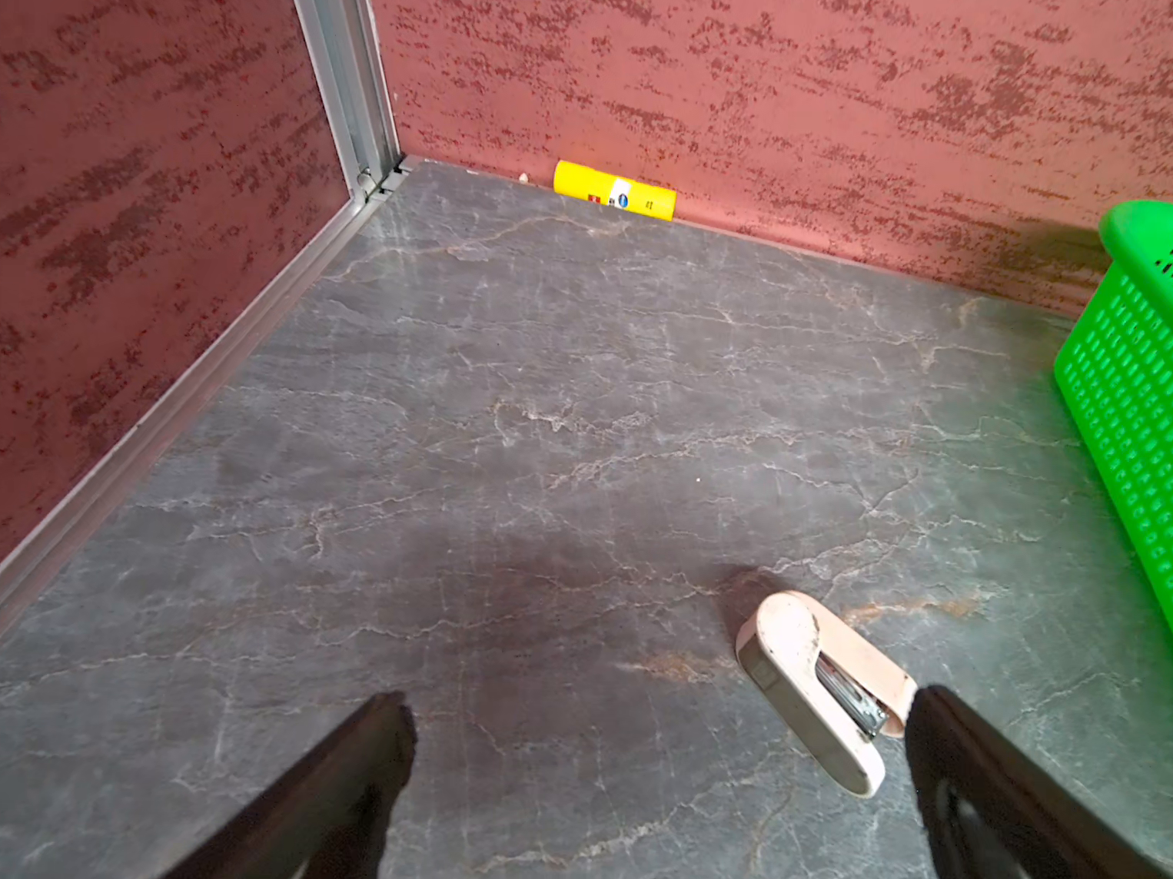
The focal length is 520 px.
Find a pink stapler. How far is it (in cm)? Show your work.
Position in the image: (815, 687)
Edges: (791, 729), (865, 639)
Apparent size = sqrt((865 - 791)^2 + (729 - 639)^2) = 117 px
Physical size: about 4.2 cm
Distance from the camera = focal length * physical size / apparent size = 520 * 4.2 / 117 = 18.7 cm
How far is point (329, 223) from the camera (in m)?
0.41
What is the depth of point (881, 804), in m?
0.19
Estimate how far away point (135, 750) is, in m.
0.17
